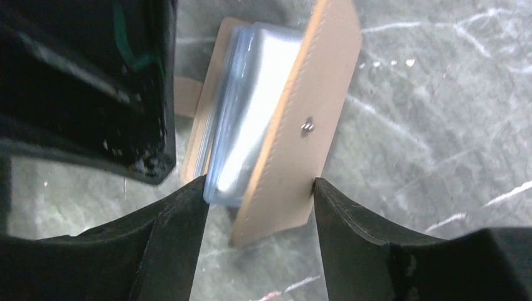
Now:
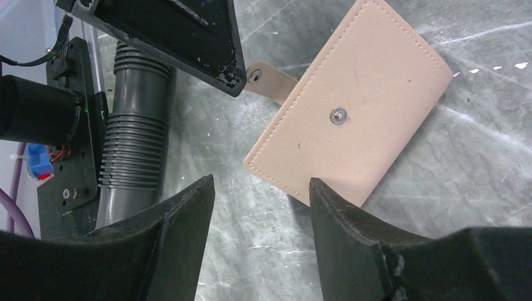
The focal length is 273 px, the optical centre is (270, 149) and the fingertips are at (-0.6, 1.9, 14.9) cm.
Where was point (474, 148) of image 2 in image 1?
[375, 137]
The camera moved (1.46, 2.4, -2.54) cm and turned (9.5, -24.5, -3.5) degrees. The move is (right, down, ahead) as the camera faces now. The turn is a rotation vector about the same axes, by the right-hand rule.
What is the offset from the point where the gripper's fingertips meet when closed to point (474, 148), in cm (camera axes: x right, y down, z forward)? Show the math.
Match in image 1: (375, 137)
Lens distortion: small
Corrected for the turn = (375, 137) rotated by (-9.5, 24.5, 3.5) degrees = (550, 200)
Disparity in x = 550 − 474 = 76 px
Pixels from centre = 550 − 270 = 280 px
Depth = (focal length × move right − pixels from centre × move ahead) ÷ disparity = (273 × 1.46 − 280 × (-2.54)) ÷ 76 = (398.58 − (-711.2)) ÷ 76 = 1109.78 ÷ 76 = 14.6 cm
Right of the camera = (x − centre x) × depth ÷ focal length = (474 − 270) × 14.6 ÷ 273 = 10.9 cm
Down from the camera = (y − centre y) × depth ÷ focal length = (148 − 149) × 14.6 ÷ 273 = -0.1 cm
From the fingertips = (right, down, depth) − fingertips = (10.9, -0.1, 14.6) − (-0.6, 1.9, 14.9) = (11.5, -2.0, -0.3) cm
Would the fingertips close on that exact spot? no
